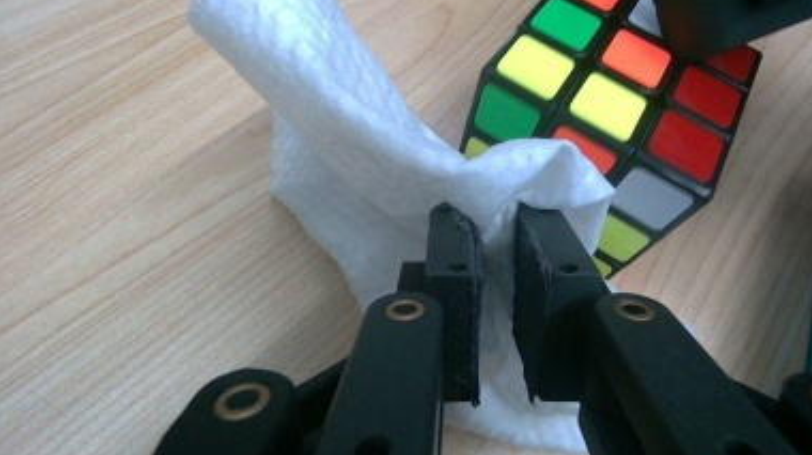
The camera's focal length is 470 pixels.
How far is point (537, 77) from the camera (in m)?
0.110
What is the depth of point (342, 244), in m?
0.127
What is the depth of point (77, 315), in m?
0.121
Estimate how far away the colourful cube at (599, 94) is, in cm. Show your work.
Physical size ~ 5.9 cm
Endpoints: (520, 28), (712, 189)
Size in the image = sqrt((712 - 520)**2 + (189 - 28)**2) = 251 px
Distance = focal length * physical size / size in the image = 470 * 5.9 / 251 = 11.0 cm
